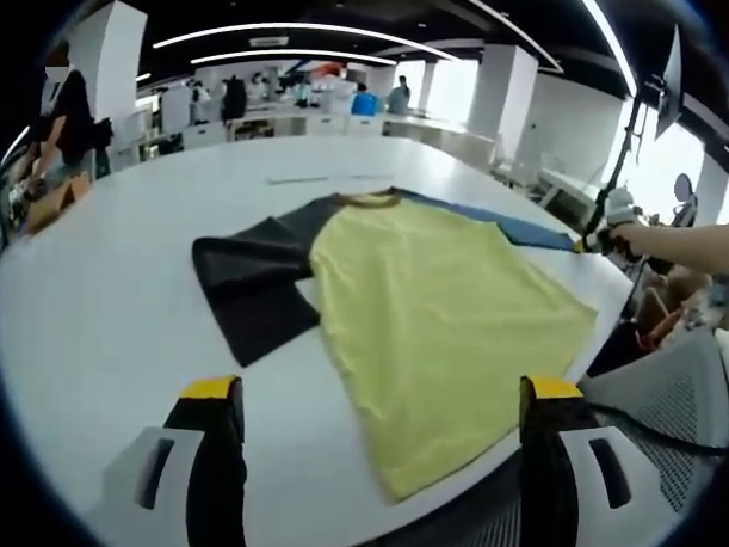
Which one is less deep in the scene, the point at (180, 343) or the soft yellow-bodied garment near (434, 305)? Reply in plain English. The point at (180, 343), I think.
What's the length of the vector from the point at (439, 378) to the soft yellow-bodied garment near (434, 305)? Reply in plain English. Roughly 8.9cm in a straight line.
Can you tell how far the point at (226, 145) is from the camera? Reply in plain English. It's about 82.4cm away.
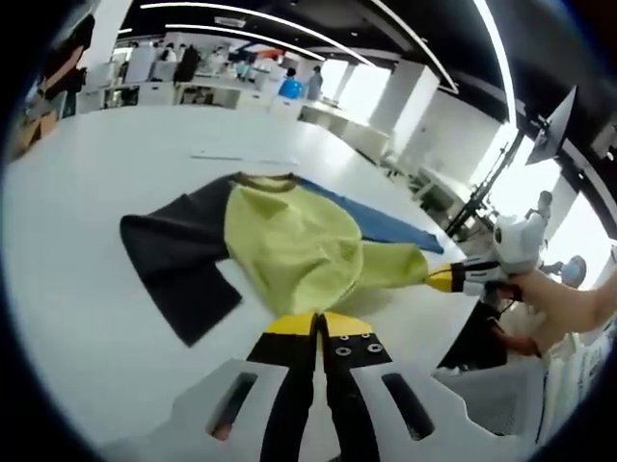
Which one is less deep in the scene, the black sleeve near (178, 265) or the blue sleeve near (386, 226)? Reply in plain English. The black sleeve, I think.
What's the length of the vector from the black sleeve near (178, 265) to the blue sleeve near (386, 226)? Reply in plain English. Roughly 42.8cm in a straight line.
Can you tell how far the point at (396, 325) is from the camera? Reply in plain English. It's about 26.3cm away.
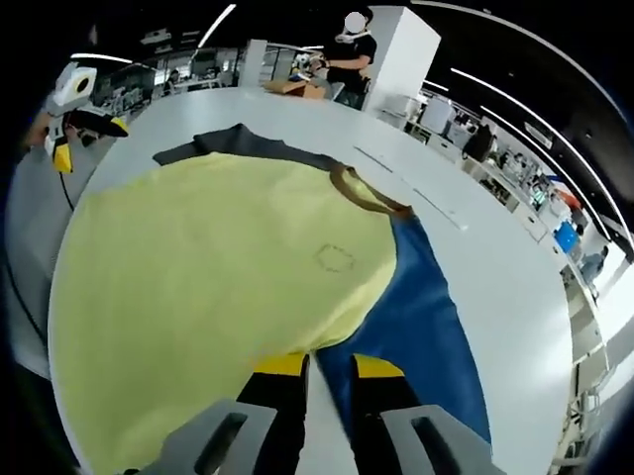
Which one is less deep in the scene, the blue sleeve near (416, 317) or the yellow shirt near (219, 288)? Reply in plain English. The yellow shirt, I think.
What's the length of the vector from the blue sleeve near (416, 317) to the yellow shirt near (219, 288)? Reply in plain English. Roughly 14.9cm in a straight line.
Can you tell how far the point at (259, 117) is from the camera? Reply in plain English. It's about 46.0cm away.
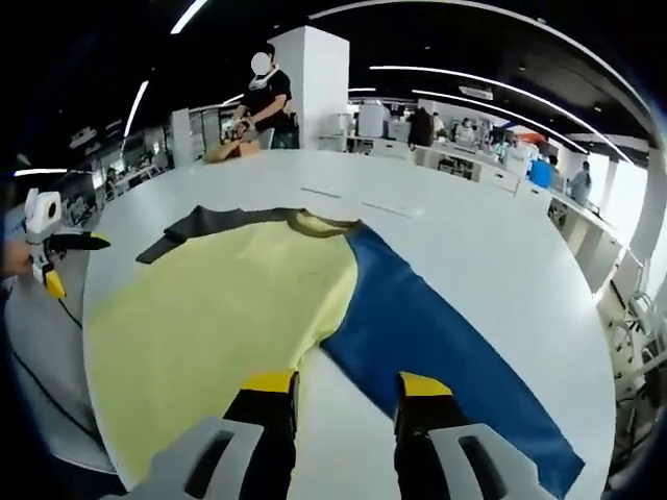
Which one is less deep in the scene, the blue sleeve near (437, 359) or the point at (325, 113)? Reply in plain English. The blue sleeve near (437, 359), I think.
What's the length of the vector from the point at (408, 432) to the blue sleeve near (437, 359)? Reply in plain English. Roughly 12.2cm in a straight line.
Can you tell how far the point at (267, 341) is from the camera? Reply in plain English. It's about 17.4cm away.
